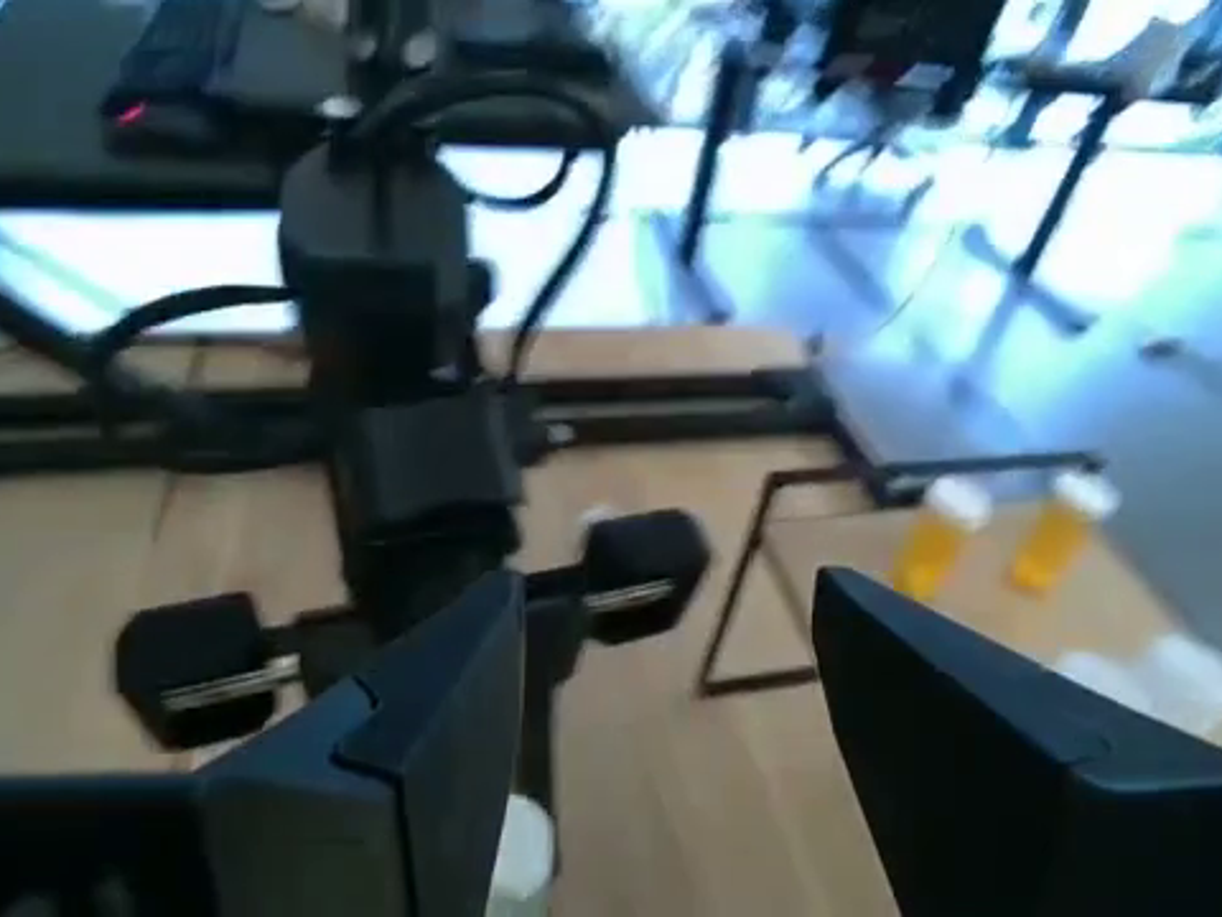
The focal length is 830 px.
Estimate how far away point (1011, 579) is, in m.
0.418
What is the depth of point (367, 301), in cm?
26.2
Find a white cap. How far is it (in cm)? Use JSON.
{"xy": [958, 497], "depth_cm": 36.5}
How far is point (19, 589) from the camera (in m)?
0.498
